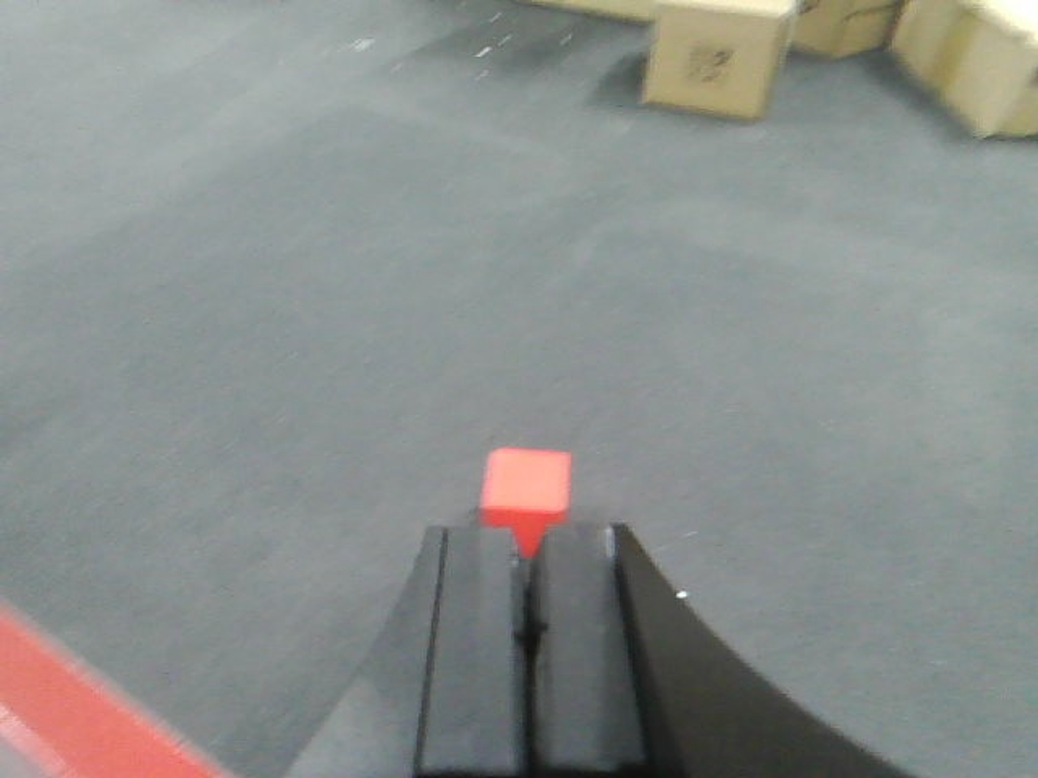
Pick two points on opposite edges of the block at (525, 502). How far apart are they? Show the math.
True size ≈ 3.8 cm
Opposite edges: (482, 499), (568, 505)
Apparent size = √((568 - 482)² + (505 - 499)²) = 86 px
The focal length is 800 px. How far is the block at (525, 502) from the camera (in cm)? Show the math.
Depth = focal length × true size / apparent size = 800 × 3.8 / 86 = 35.3 cm
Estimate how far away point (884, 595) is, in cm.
36.4
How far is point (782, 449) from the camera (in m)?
0.433
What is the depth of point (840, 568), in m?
0.375
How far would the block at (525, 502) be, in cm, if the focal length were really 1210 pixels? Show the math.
Depth = focal length × true size / apparent size = 1210 × 3.8 / 86 = 53.5 cm
